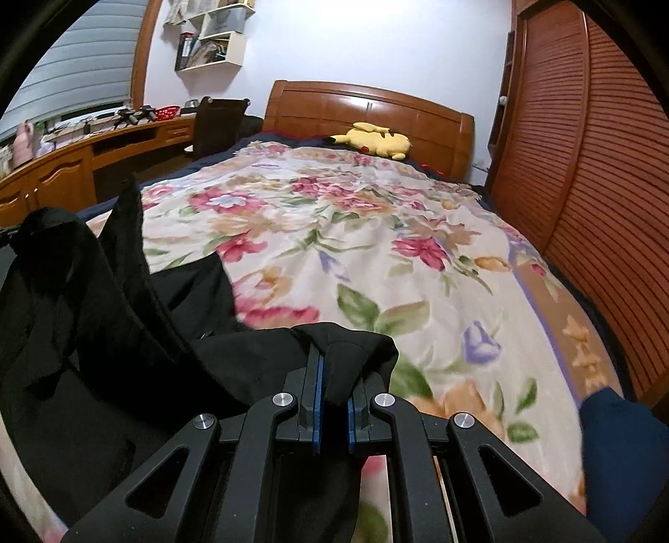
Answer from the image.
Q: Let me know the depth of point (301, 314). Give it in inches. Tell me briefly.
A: Point (301, 314) lies at roughly 10.6 inches from the camera.
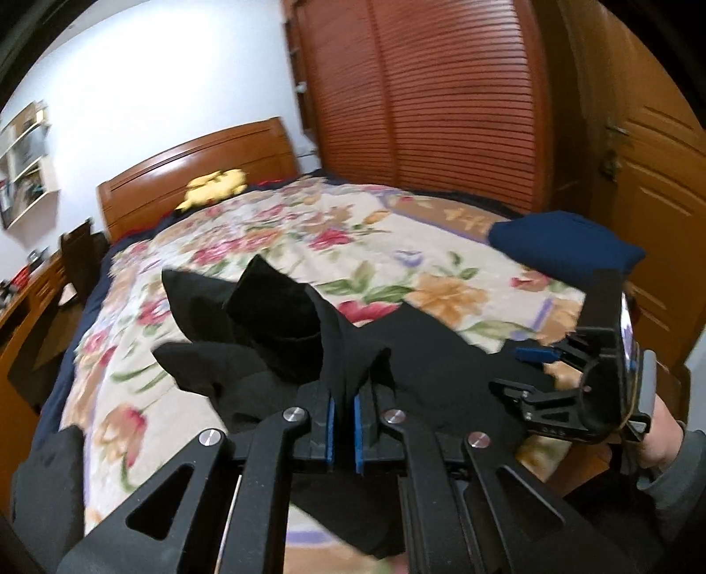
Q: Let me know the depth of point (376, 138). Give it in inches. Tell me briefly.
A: Point (376, 138) lies at roughly 41.6 inches from the camera.
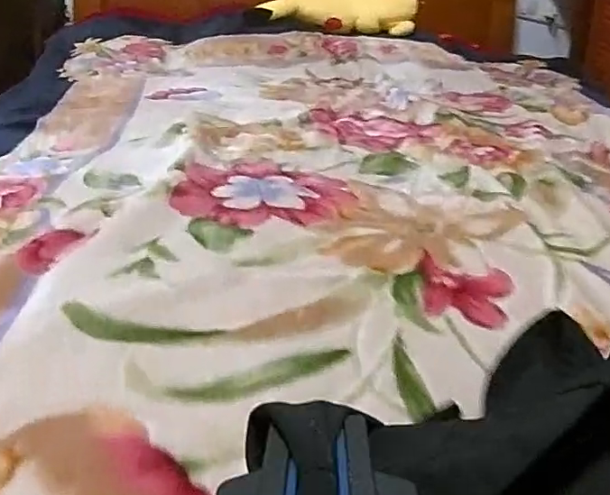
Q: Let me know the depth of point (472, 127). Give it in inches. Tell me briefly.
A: Point (472, 127) lies at roughly 33.1 inches from the camera.
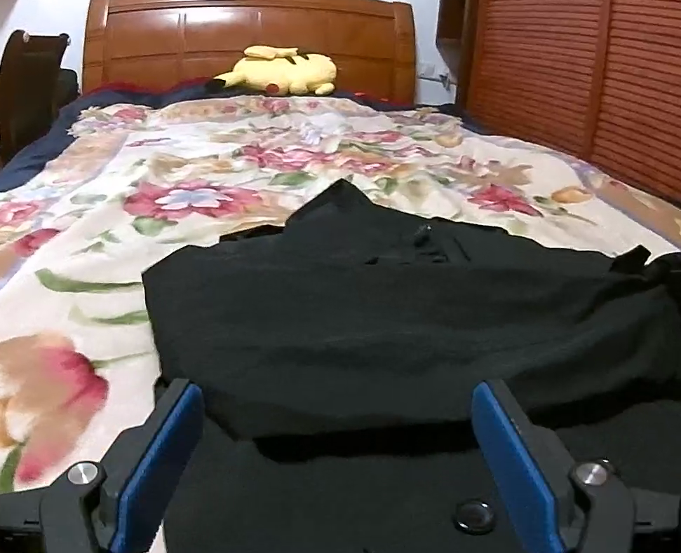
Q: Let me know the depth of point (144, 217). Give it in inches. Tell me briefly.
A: Point (144, 217) lies at roughly 18.8 inches from the camera.
